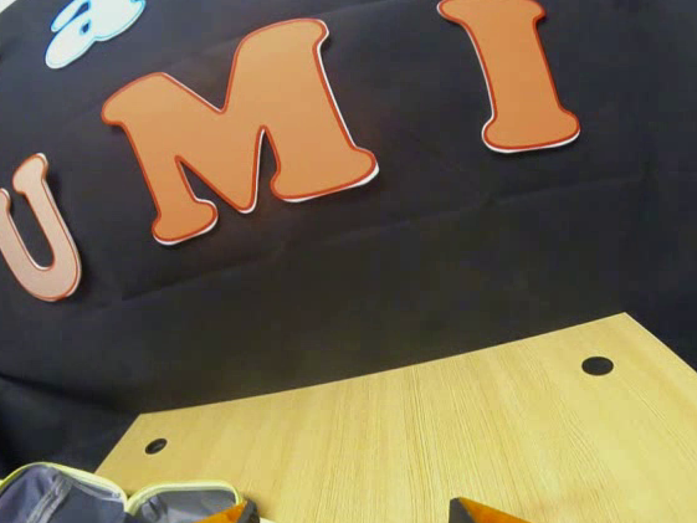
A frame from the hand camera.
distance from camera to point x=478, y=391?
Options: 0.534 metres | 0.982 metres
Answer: 0.534 metres
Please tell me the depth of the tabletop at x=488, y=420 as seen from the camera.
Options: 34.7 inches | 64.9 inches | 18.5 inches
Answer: 18.5 inches
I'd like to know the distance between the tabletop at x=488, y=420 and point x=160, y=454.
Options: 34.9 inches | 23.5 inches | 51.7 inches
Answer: 23.5 inches
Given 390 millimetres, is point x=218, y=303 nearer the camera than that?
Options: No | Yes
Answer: No
